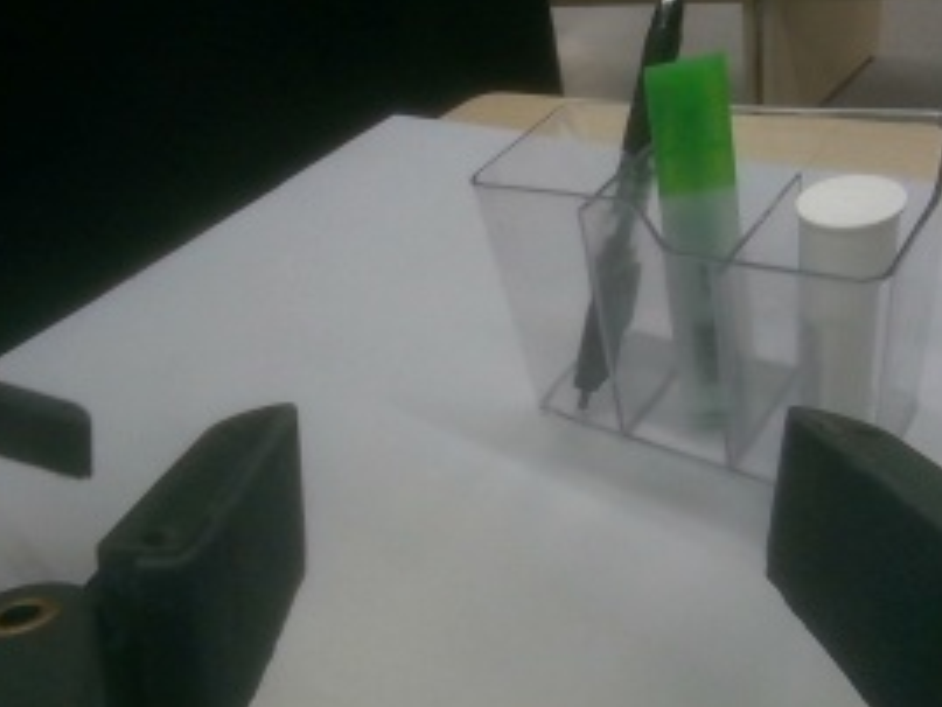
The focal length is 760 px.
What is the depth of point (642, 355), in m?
0.248
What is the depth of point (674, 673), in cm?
21.2
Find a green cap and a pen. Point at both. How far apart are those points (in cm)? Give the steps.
Green cap: pixel (688, 96), depth: about 22.9 cm
Pen: pixel (614, 271), depth: about 23.0 cm
Offset in the image plane: about 5.7 cm
Depth offset = 23.0 - 22.9 = 0.1 cm
Distance = sqrt(offset in the image plane^2 + depth offset^2) = sqrt(5.7^2 + 0.1^2) = 5.7 cm
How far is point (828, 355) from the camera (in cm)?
20.3
